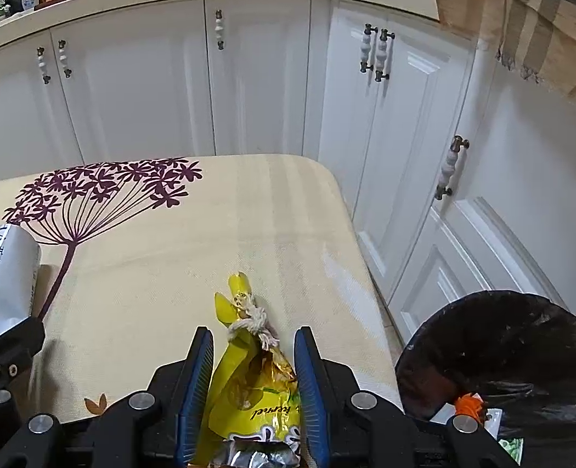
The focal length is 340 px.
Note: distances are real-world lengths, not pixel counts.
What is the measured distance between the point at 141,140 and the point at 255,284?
948mm

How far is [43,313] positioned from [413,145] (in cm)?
63.1

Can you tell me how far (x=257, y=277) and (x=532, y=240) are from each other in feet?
1.271

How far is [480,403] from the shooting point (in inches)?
10.85

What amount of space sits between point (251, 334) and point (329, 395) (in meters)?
0.042

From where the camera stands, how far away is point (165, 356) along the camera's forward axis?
0.136 m

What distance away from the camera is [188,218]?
0.205m

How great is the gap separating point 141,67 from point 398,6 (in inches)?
26.72

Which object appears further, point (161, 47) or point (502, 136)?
point (161, 47)

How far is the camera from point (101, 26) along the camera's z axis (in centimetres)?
67.5

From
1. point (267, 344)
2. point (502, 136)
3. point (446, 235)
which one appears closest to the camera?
point (267, 344)

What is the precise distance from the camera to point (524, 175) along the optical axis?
1.182ft

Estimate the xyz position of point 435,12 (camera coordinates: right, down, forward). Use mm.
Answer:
(237, -344, 407)

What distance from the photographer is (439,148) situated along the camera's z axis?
530 millimetres

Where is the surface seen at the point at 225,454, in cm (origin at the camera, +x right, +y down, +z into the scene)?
(-1.9, 7.3, 9.4)

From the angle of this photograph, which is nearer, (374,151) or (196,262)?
(196,262)

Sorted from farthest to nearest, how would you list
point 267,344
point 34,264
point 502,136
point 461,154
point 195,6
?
point 195,6
point 461,154
point 502,136
point 34,264
point 267,344

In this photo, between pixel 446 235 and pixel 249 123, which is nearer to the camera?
pixel 446 235

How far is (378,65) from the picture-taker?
2.030ft

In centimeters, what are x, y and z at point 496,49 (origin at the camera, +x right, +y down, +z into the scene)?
(25.3, -22.2, 30.3)

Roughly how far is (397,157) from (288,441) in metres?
0.658

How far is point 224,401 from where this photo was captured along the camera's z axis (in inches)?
3.97

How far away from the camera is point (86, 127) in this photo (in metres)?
0.855
